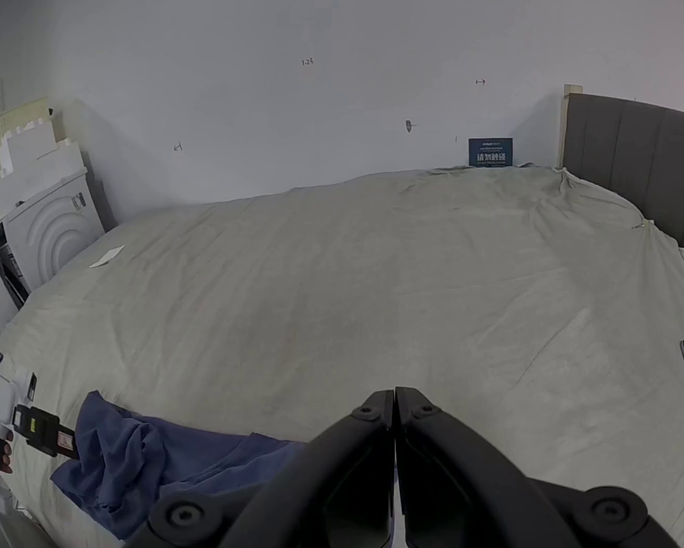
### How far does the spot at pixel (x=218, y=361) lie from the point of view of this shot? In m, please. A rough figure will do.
0.42 metres

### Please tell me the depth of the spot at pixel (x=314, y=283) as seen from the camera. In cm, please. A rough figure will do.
53 centimetres

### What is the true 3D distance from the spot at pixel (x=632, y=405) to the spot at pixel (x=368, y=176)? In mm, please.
994 millimetres

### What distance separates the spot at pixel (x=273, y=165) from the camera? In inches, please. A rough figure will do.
44 inches

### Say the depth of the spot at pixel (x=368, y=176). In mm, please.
1028 millimetres

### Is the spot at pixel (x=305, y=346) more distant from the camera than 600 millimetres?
no

